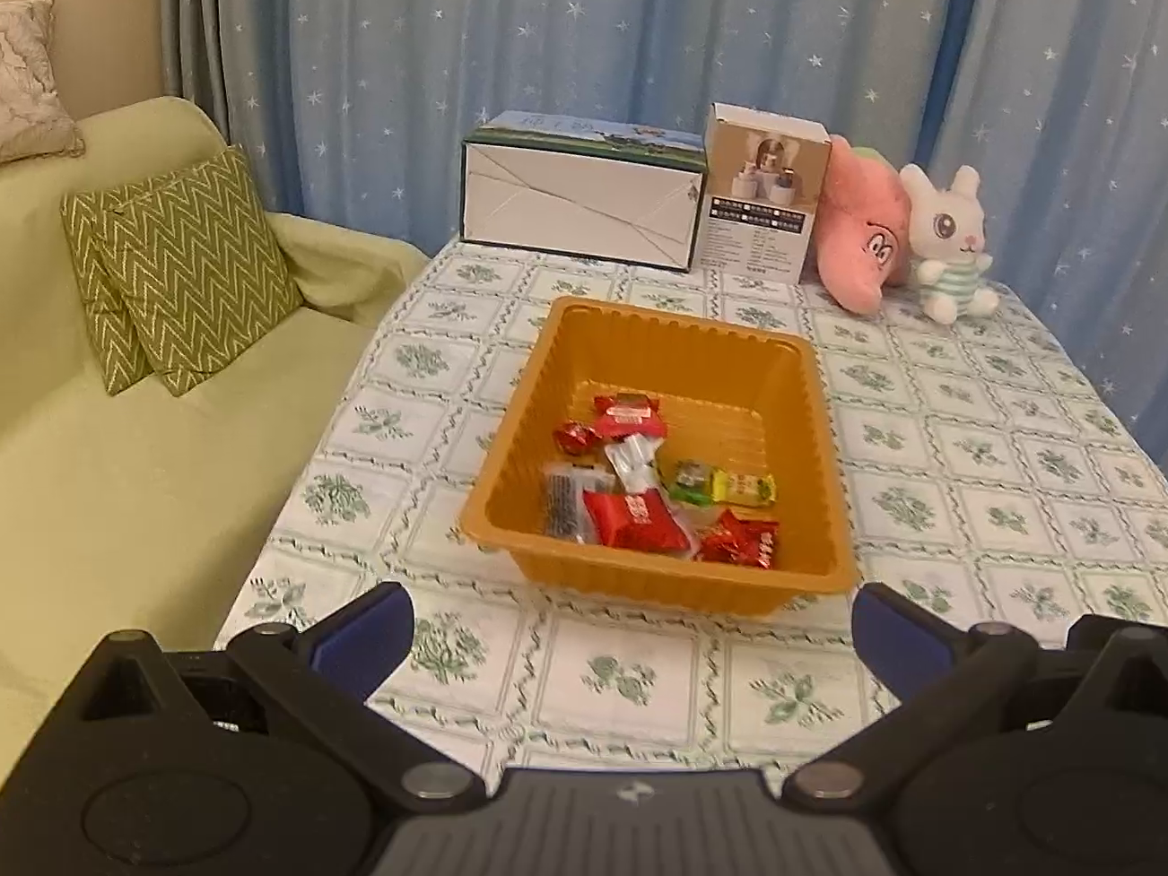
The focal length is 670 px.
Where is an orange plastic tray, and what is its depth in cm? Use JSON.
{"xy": [743, 403], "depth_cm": 56.8}
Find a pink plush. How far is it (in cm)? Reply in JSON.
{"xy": [863, 217], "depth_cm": 74.8}
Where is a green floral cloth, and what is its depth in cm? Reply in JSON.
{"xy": [998, 492], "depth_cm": 52.1}
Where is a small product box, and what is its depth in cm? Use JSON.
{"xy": [544, 180], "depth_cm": 71.7}
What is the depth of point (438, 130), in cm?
113.4
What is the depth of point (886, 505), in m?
0.495
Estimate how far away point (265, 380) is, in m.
1.049
